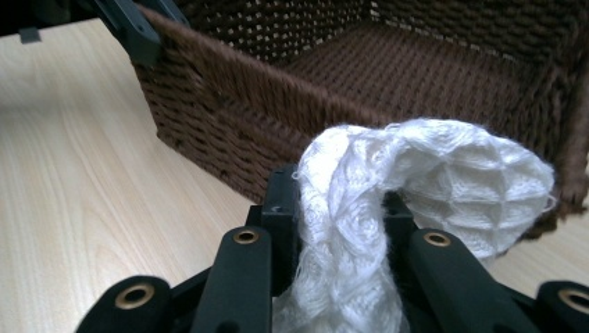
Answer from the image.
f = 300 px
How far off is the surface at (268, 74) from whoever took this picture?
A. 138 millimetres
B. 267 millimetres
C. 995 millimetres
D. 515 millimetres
A
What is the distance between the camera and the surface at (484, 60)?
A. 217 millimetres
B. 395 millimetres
B
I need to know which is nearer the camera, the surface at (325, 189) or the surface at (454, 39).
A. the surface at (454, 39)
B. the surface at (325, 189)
B
